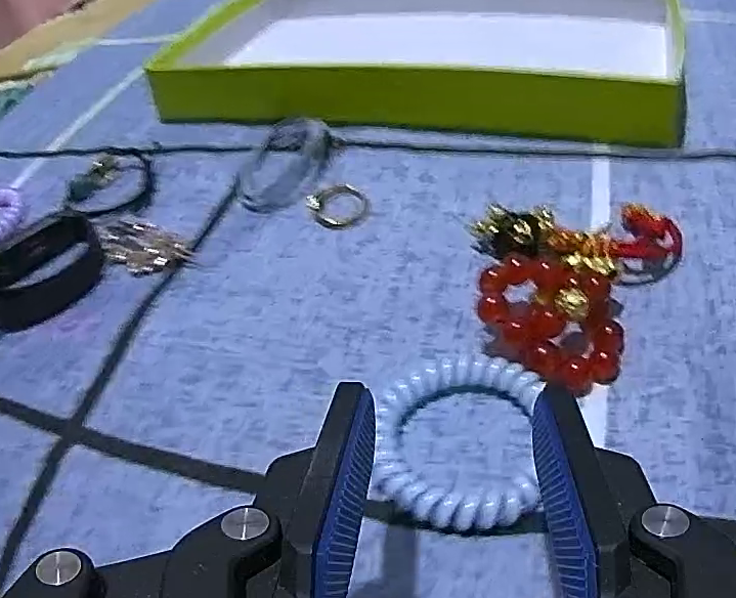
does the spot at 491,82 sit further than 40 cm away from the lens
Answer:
no
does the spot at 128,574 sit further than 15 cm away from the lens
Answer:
no
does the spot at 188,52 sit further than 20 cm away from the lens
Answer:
yes
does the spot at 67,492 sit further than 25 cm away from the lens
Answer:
no
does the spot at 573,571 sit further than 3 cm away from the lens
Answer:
yes
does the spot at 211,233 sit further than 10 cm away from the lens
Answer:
yes
